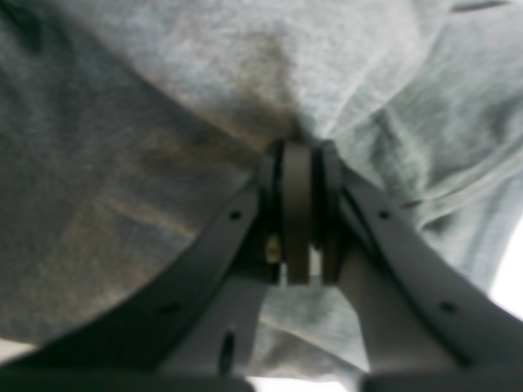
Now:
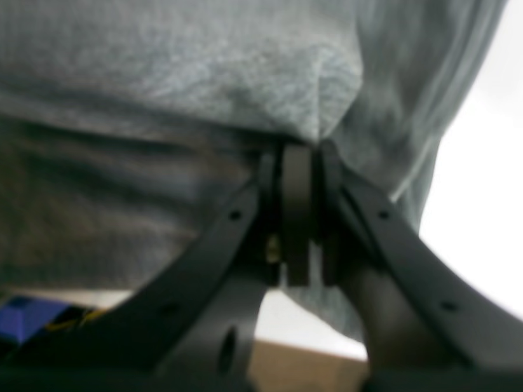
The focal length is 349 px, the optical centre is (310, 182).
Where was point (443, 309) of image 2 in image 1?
on the gripper
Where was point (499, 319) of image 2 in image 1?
on the gripper
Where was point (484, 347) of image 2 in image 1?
on the gripper
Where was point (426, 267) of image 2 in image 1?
on the gripper
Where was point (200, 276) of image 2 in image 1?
on the gripper
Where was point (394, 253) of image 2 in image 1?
on the gripper
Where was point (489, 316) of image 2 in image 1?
on the gripper
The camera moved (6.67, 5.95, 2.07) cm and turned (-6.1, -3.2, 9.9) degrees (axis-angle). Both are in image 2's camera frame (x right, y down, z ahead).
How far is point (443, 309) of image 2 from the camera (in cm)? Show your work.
Match in image 1: it moves with the camera, so can't triangulate
Estimated depth: about 5.6 cm
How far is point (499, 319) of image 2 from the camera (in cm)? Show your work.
Match in image 1: it moves with the camera, so can't triangulate
Estimated depth: about 5.5 cm
